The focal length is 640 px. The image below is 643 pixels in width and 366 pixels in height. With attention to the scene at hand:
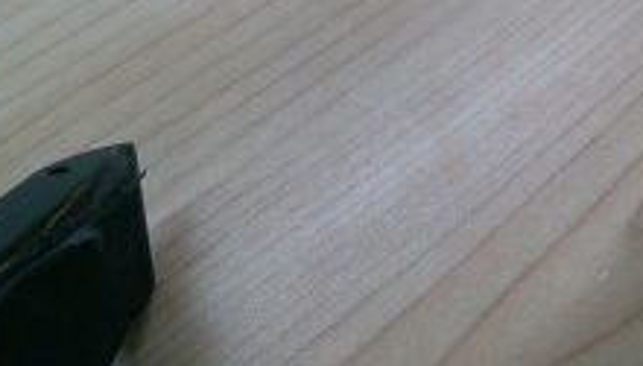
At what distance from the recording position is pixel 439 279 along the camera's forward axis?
0.312 ft

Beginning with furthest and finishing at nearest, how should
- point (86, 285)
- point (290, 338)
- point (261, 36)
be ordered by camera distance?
1. point (261, 36)
2. point (290, 338)
3. point (86, 285)

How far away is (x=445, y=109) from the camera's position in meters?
0.11

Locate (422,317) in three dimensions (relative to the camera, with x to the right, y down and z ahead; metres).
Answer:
(0.015, 0.020, 0.093)

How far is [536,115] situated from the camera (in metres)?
0.10

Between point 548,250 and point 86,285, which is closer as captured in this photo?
point 86,285

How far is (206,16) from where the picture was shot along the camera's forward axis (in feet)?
0.39

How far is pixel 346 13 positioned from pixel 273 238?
4.4cm

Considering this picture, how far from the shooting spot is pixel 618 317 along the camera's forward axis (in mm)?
90

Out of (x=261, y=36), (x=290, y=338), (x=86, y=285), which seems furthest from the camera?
(x=261, y=36)

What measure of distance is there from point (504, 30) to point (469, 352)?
57 mm

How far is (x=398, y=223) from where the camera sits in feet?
0.33

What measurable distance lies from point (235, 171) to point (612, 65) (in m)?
0.07

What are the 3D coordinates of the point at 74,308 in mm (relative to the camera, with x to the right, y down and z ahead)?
(-26, 13, 72)

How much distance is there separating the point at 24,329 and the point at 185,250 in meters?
0.04

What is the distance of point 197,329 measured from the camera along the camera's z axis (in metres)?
0.10

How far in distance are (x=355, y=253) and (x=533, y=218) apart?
2.8 cm

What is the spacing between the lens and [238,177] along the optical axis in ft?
0.34

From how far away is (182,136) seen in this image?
10.9cm

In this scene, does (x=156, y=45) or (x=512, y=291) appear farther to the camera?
(x=156, y=45)

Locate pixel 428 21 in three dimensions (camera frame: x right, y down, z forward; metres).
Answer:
(0.019, -0.029, 0.113)

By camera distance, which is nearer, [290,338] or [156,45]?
[290,338]

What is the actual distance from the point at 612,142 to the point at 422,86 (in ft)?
0.11
